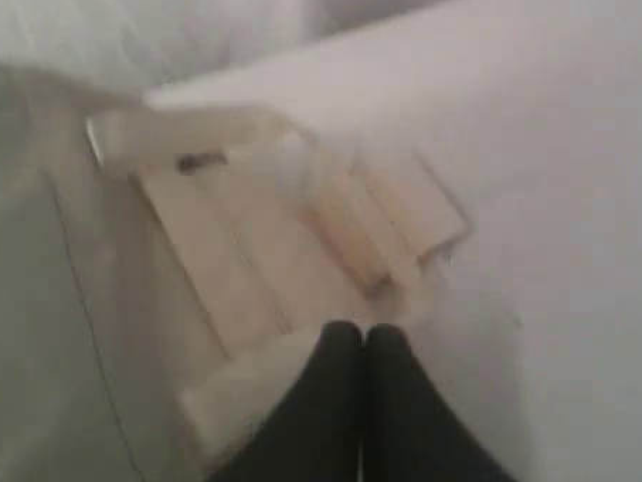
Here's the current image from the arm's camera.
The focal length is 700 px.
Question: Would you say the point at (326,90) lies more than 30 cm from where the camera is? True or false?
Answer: True.

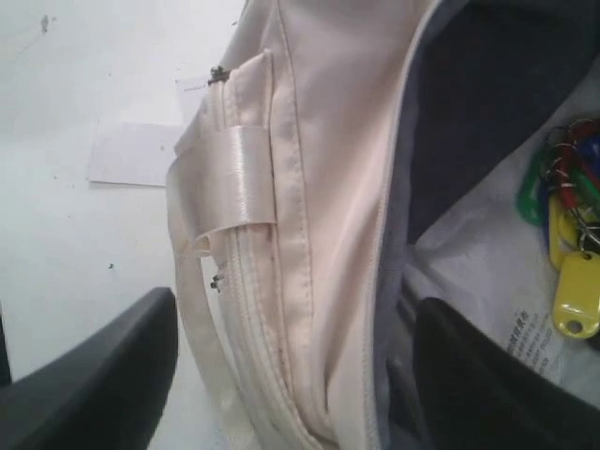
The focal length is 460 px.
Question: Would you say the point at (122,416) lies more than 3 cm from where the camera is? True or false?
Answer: True.

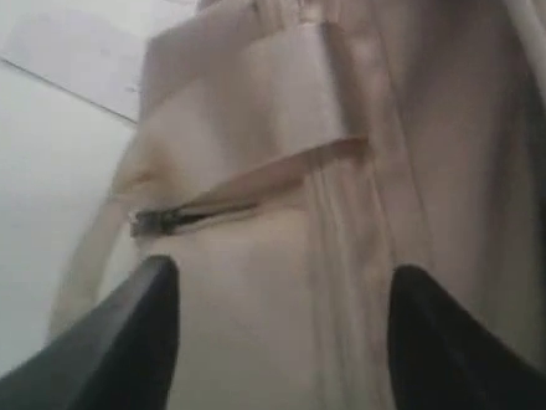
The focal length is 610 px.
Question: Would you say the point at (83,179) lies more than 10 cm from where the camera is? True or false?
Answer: True.

